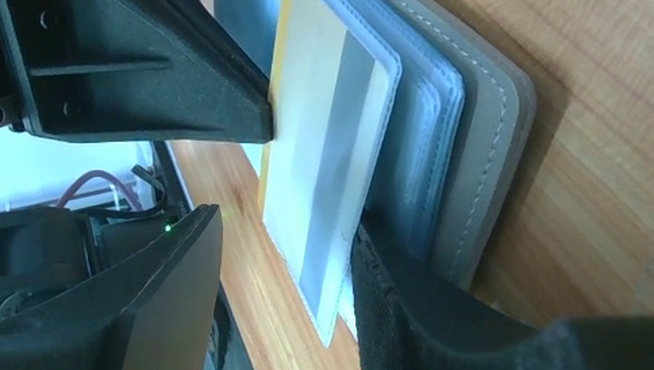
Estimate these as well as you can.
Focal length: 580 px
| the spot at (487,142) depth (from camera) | 10.4 centimetres. |
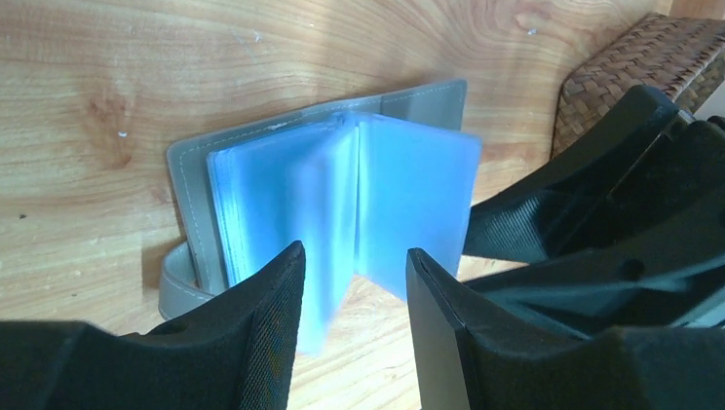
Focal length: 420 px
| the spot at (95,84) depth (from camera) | 12.8 centimetres. |
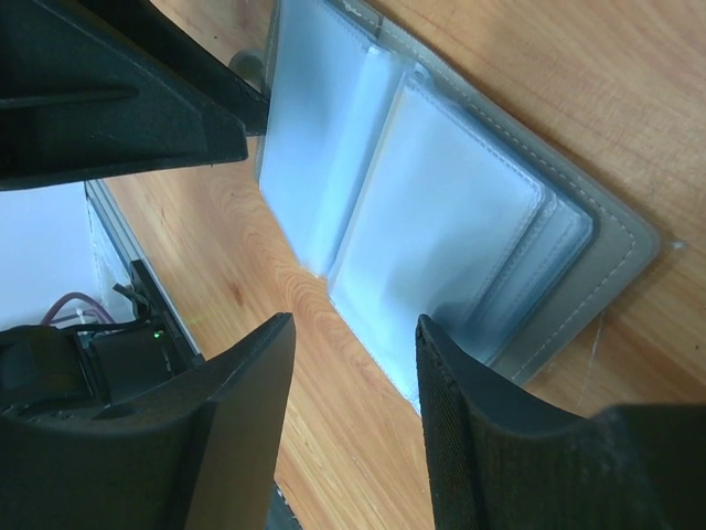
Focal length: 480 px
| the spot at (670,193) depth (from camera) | 9.6 centimetres. |
